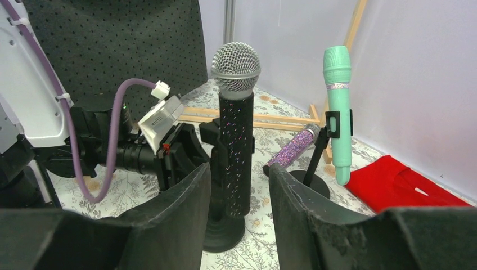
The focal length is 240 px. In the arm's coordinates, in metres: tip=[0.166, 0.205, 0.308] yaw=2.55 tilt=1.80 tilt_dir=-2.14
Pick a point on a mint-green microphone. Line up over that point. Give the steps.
Mint-green microphone: pixel (337, 63)
Where the gripper would land: below the image
Error right in the image ≈ 0.157 m
Error up in the image ≈ 0.279 m
Image right, in the arm's axes = (cos(yaw), sin(yaw)) = (cos(2.55), sin(2.55)) = (-0.830, 0.558)
Image up, in the arm's axes = (-sin(yaw), cos(yaw)) = (-0.558, -0.830)
Move = error right · image right + error up · image up = 0.157 · (-0.830, 0.558) + 0.279 · (-0.558, -0.830) = (-0.286, -0.144) m
Target = tip + move = (0.166, 0.205) + (-0.286, -0.144) = (-0.120, 0.061) m
Length of the move = √((-0.286)² + (-0.144)²) = 0.320 m
Lined up before moving (within 0.02 m)? 0.320 ≥ 0.02, so no
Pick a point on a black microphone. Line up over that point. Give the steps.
Black microphone: pixel (235, 63)
Where the gripper would land: below the image
Error right in the image ≈ -0.006 m
Error up in the image ≈ 0.114 m
Image right, in the arm's axes = (cos(yaw), sin(yaw)) = (cos(2.55), sin(2.55)) = (-0.830, 0.558)
Image up, in the arm's axes = (-sin(yaw), cos(yaw)) = (-0.558, -0.830)
Move = error right · image right + error up · image up = -0.006 · (-0.830, 0.558) + 0.114 · (-0.558, -0.830) = (-0.059, -0.098) m
Target = tip + move = (0.166, 0.205) + (-0.059, -0.098) = (0.107, 0.107) m
Length of the move = √((-0.059)² + (-0.098)²) = 0.114 m
Lined up before moving (within 0.02 m)? 0.114 ≥ 0.02, so no
